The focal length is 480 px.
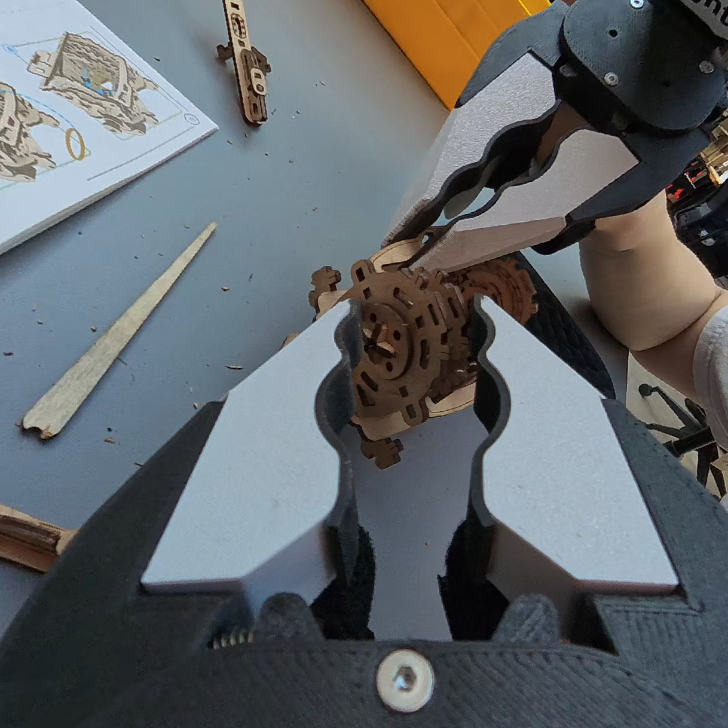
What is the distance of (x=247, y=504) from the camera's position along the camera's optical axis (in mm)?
77

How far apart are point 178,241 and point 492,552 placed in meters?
0.169

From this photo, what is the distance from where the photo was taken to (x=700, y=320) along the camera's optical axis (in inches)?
15.13

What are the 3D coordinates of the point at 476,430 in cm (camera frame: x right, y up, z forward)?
(6.2, -3.5, 25.2)

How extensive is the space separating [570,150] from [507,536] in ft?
0.538

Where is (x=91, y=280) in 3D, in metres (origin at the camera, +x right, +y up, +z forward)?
(-0.086, 0.028, 0.166)

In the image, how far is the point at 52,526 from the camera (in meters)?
0.129

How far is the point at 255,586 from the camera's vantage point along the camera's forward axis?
67 mm

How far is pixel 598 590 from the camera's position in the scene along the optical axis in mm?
60

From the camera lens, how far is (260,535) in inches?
2.86

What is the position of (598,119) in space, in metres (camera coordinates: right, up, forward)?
(0.100, 0.104, 0.190)

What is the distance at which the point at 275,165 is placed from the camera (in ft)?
0.817

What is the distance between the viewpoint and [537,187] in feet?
0.569

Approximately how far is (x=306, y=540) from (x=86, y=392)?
10.4cm

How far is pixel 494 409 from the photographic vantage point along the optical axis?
0.099 metres

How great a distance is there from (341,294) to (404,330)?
0.041 m
